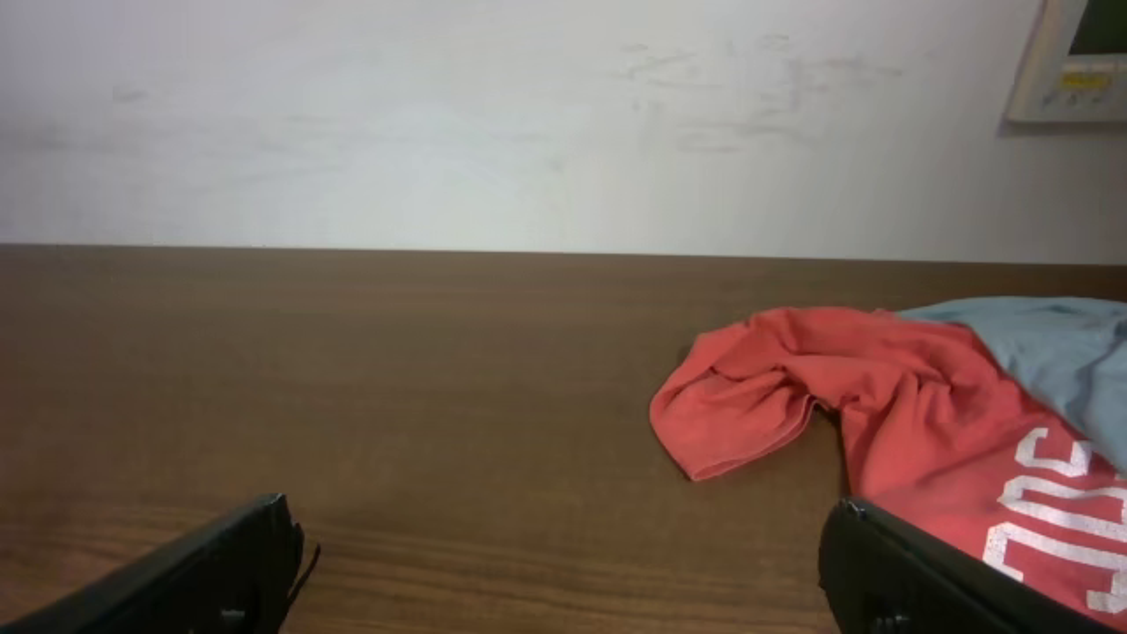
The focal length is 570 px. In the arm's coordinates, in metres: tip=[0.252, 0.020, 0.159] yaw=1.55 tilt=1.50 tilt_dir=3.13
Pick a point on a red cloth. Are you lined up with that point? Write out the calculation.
Red cloth: at (972, 464)
Where the gripper would land if lowered vertically: below the picture
Error right in the picture ≈ 0.215 m
Error up in the picture ≈ 0.162 m
Picture right, in the arm's axes = (cos(yaw), sin(yaw)) = (cos(1.55), sin(1.55)) = (0.021, 1.000)
Picture up, in the arm's axes = (-sin(yaw), cos(yaw)) = (-1.000, 0.021)
Move = error right × picture right + error up × picture up = 0.215 × (0.021, 1.000) + 0.162 × (-1.000, 0.021) = (-0.157, 0.218) m
New position = tip + move = (0.252, 0.020) + (-0.157, 0.218) = (0.095, 0.238) m
Distance to move = √((-0.157)² + 0.218²) = 0.269 m
Lined up (within 0.02 m)? 0.269 ≥ 0.02, so no
